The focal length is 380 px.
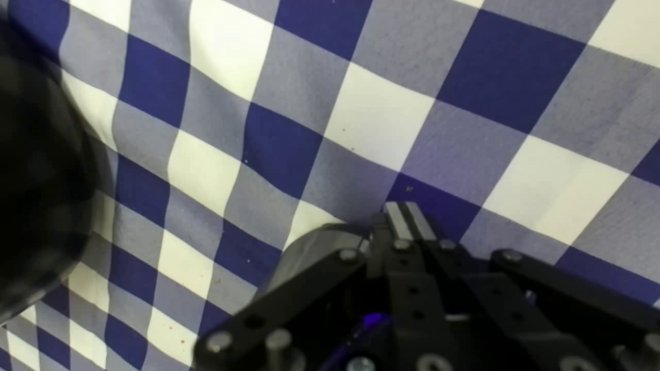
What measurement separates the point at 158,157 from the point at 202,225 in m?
0.05

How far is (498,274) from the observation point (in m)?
0.11

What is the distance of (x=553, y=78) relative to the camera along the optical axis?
0.16 m

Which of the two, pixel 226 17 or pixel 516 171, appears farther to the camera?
pixel 226 17

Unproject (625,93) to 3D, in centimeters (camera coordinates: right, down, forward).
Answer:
(12.0, -3.8, 15.4)

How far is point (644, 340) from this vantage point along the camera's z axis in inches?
3.61

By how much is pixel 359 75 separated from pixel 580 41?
9.3cm

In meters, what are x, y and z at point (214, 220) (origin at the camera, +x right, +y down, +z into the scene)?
(-0.078, 0.023, 0.256)

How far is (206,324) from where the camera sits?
0.989 ft

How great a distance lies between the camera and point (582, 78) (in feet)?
0.52

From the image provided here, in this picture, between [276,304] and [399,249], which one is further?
[399,249]

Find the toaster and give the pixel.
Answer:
(309, 252)

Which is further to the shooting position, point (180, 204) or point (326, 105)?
point (180, 204)

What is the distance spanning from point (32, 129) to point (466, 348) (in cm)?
25.8

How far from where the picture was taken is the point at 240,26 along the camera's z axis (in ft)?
0.65

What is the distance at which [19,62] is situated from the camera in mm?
229

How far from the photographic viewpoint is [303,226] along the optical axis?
23.2cm

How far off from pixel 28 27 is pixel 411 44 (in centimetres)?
24.8
